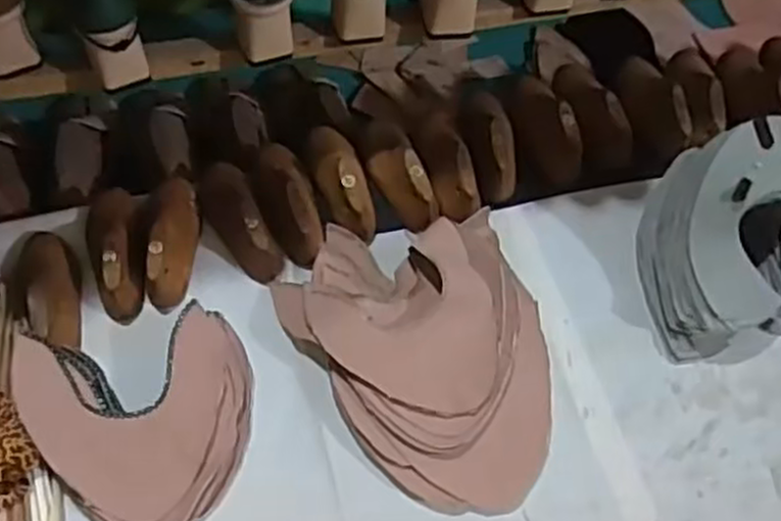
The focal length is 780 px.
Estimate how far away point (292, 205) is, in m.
0.72
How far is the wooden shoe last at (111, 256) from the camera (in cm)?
73.0
